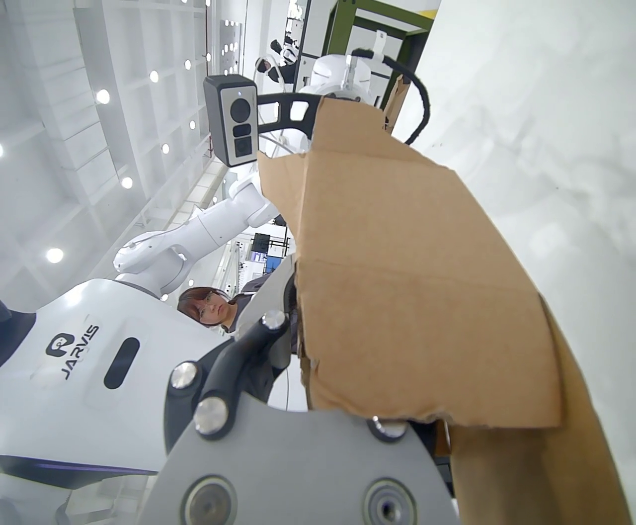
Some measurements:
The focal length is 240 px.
For the surface at (228, 328) versus the surface at (130, 386), closer to the camera is the surface at (130, 386).
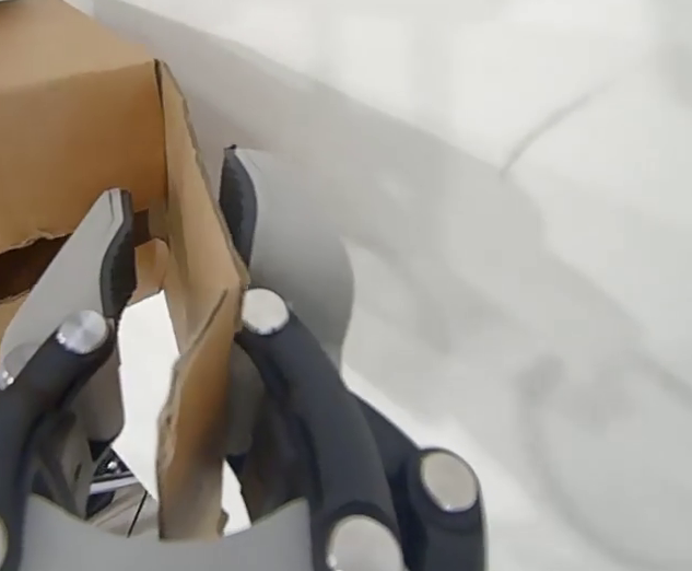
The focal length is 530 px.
For the surface at (291, 32) versus the surface at (291, 468), closer to the camera is the surface at (291, 468).
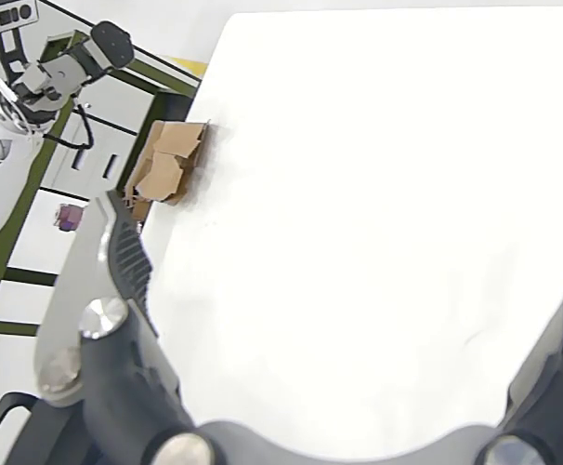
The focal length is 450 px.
For the surface at (399, 208) versus the surface at (259, 302), closer to the camera is the surface at (399, 208).
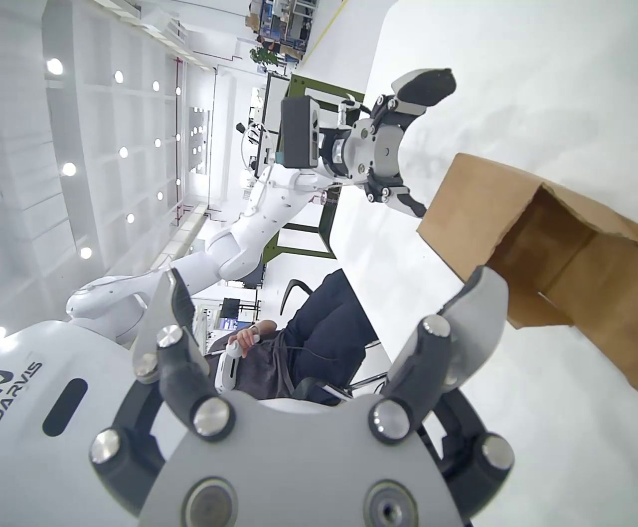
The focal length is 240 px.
For the surface at (358, 32) versus the surface at (493, 108), closer to the camera is the surface at (493, 108).
